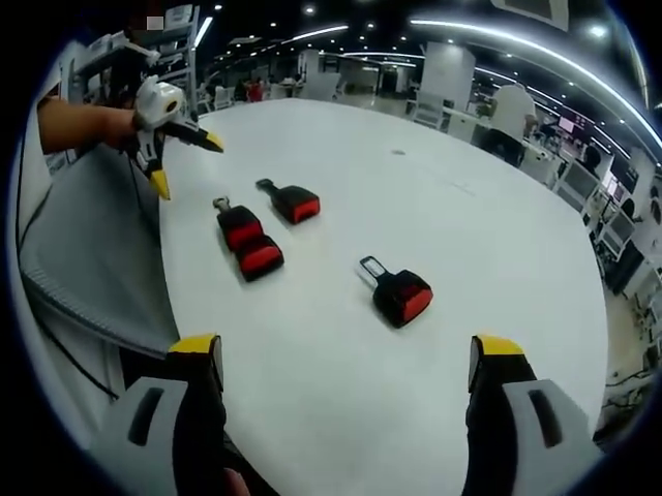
Measured from the camera, is the spot at pixel (283, 330) farther than the spot at pixel (245, 221)? Answer yes or no. no
Depth estimate for the spot at pixel (256, 179), please. In mm, please. Number only. 438
Estimate how far the spot at pixel (283, 330) lies from the spot at pixel (366, 91) in the physical scene. In mm, please. Number only. 5950
Let me know the depth of the spot at pixel (366, 91). In mm, please. Number only. 4499
At what distance from the camera does the spot at pixel (363, 186) appear? In mm, please. Number only. 449
camera to the spot at pixel (364, 230) distance pls
In mm, please. Number only. 338
